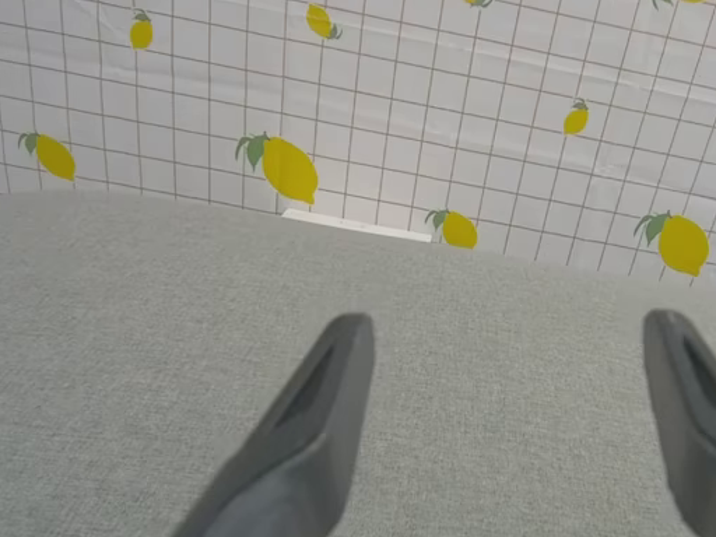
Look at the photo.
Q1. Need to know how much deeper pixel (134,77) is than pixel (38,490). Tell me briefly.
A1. Looks like 28.1 inches.

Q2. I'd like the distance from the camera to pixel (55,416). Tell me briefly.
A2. Pixel (55,416) sits about 11.7 inches away.

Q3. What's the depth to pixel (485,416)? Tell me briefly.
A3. 12.1 inches from the camera.

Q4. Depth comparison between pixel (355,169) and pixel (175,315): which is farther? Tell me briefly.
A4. Pixel (355,169).

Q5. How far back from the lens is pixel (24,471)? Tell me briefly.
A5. Pixel (24,471) sits about 10.7 inches away.

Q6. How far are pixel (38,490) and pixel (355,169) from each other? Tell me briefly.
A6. Somewhere around 29.9 inches.

